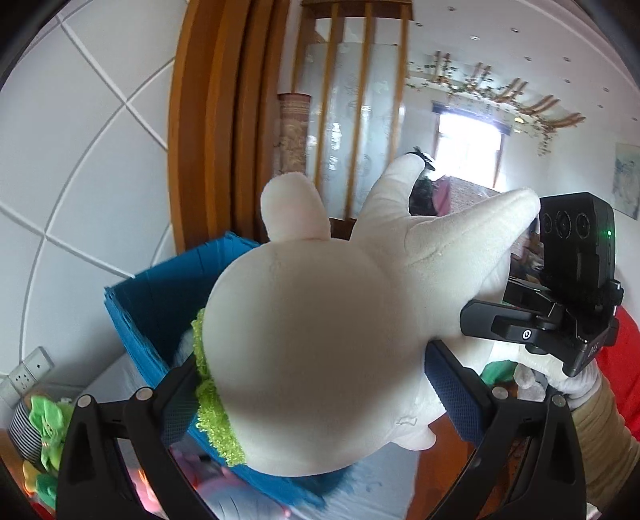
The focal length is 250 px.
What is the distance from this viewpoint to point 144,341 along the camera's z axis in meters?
0.30

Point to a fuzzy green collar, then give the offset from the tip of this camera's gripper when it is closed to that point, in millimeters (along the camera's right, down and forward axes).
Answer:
(211,407), offset (-42, 19, -51)

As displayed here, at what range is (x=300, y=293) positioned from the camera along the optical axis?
0.09 meters

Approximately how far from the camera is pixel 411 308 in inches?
4.07

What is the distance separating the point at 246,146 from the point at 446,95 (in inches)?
143.26

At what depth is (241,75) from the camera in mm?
629

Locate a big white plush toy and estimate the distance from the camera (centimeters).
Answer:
[320,352], 8.4 centimeters

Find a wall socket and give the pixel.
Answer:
[25, 375]

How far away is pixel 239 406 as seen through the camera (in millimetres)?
79

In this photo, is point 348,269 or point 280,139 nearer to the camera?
point 348,269

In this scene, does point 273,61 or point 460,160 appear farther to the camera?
point 460,160

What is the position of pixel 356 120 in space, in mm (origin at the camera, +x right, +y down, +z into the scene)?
(215, -878, 1235)

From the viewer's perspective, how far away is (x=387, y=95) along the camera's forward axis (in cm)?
110.1

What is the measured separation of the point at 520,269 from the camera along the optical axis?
9.053 feet

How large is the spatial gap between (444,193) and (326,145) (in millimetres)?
2427

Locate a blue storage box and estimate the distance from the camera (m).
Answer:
(159,296), 0.529 m

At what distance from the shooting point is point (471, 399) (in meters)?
0.06

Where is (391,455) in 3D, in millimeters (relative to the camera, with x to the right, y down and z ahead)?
(168, 431, 438)

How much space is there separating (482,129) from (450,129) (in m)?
0.56

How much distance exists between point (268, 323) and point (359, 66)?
1.57 metres

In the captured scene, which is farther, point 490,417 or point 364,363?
point 364,363
